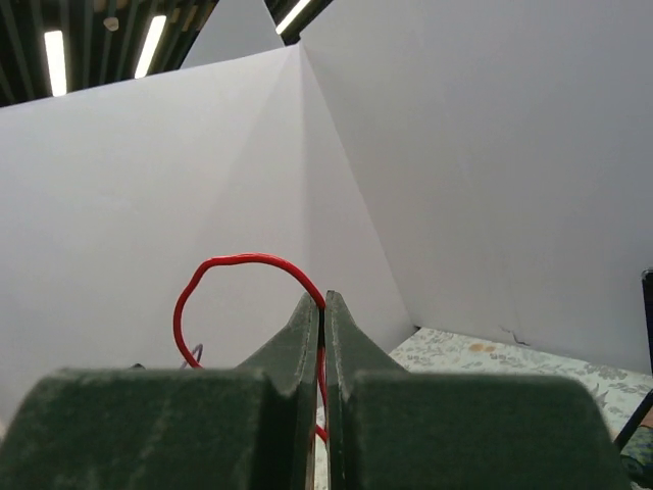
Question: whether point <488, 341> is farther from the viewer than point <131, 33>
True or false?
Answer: false

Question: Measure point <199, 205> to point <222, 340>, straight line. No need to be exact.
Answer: 34 centimetres

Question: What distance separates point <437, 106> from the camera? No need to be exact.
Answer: 92 centimetres

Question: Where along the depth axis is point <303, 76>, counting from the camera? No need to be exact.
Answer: 117 centimetres

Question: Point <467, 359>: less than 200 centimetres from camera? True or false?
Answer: true

